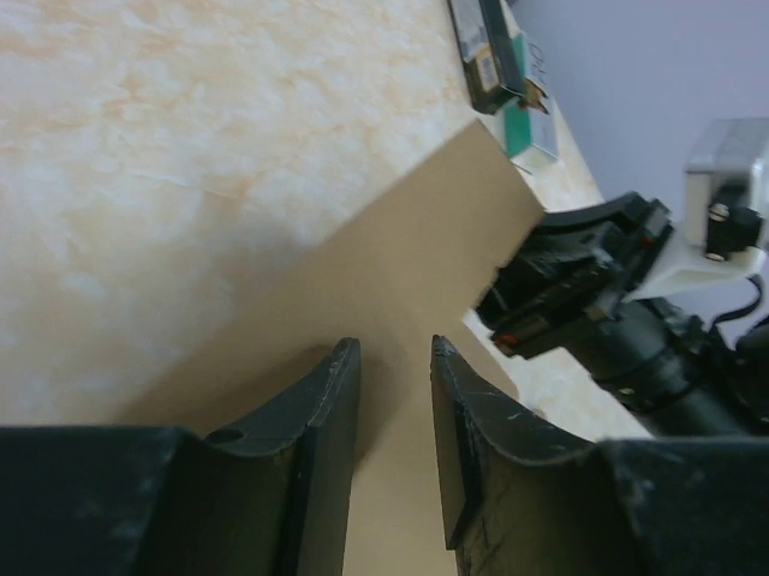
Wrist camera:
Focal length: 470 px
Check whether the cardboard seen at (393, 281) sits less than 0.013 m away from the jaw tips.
No.
